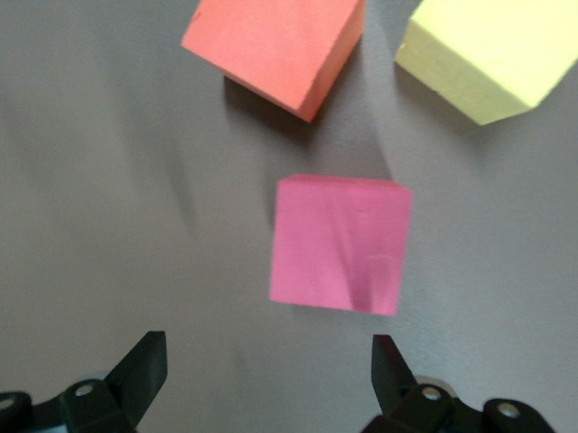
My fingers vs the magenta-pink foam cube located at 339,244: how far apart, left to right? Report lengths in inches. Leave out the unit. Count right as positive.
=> 1.3
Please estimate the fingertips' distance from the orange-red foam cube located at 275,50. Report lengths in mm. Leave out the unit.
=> 137
